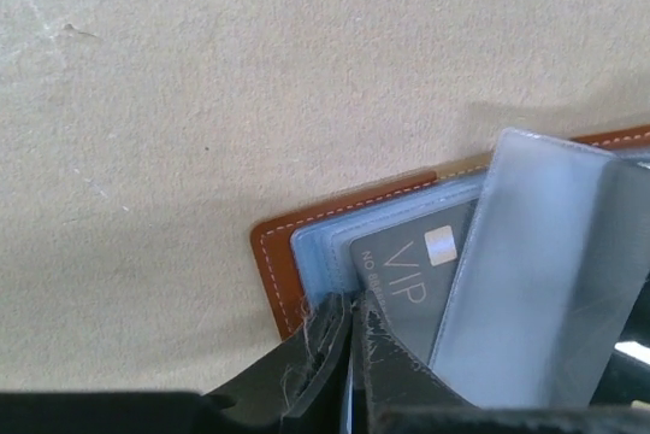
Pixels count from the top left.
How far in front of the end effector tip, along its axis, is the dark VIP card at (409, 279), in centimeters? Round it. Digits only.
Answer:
1
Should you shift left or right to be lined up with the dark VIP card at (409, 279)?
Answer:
right
